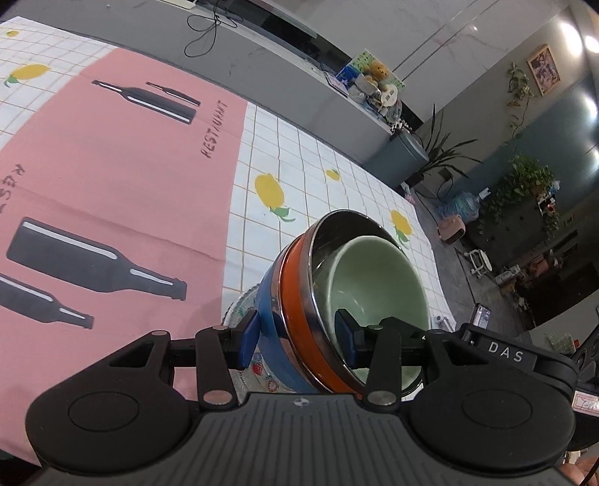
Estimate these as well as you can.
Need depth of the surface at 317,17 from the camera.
Roughly 1.166 metres from the viewpoint.
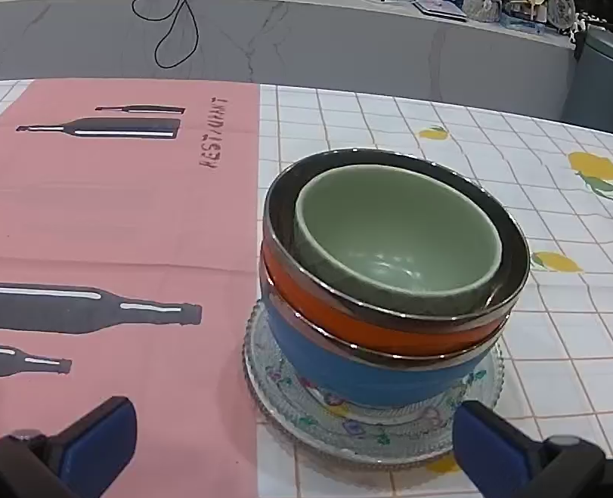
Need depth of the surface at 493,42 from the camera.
Roughly 1.605 metres from the viewpoint.
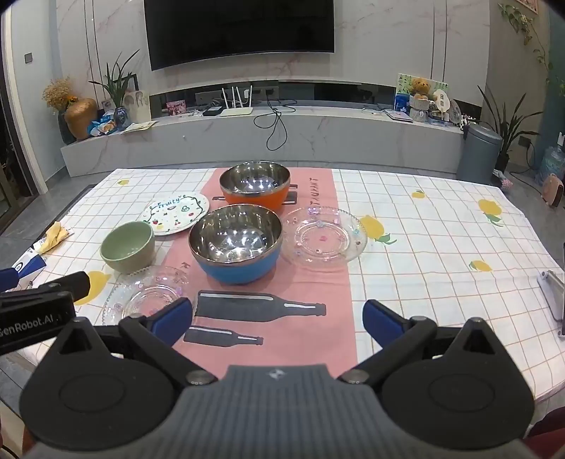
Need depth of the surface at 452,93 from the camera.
Roughly 1.374 metres from the viewpoint.
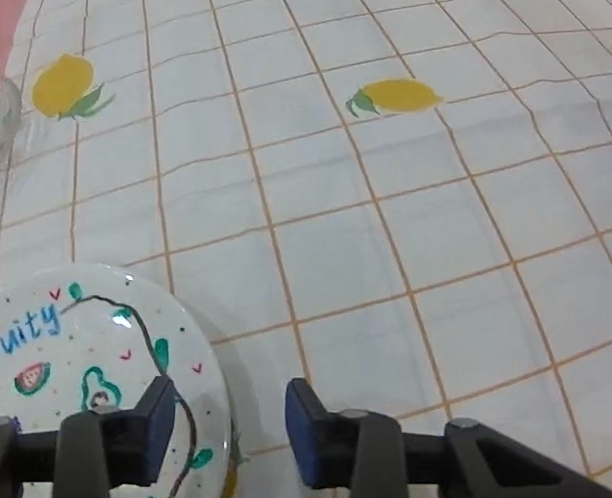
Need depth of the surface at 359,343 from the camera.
Roughly 0.201 metres from the viewpoint.
